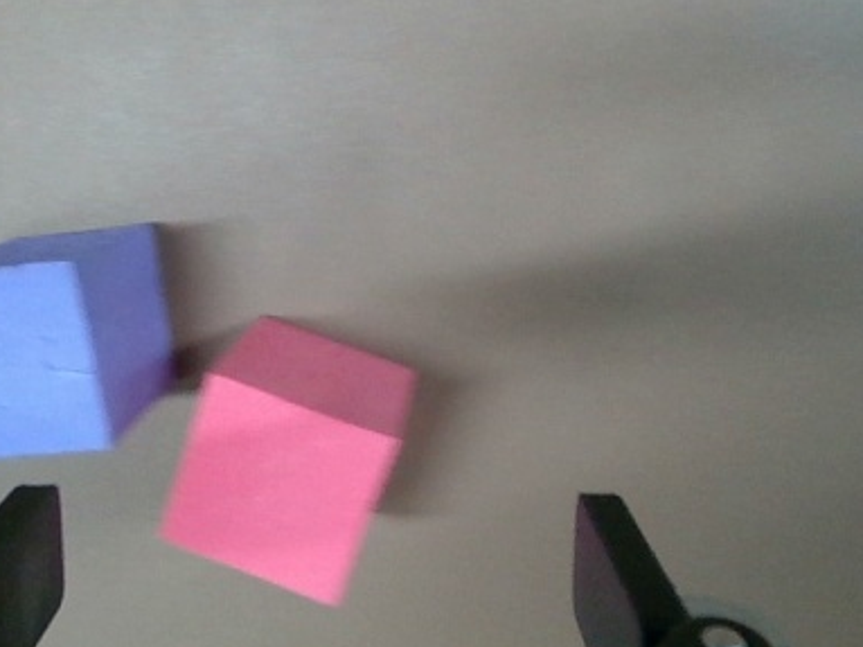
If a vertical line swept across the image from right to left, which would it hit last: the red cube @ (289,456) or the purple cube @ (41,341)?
the purple cube
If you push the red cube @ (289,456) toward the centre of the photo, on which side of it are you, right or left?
left
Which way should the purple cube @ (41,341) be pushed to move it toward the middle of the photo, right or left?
right
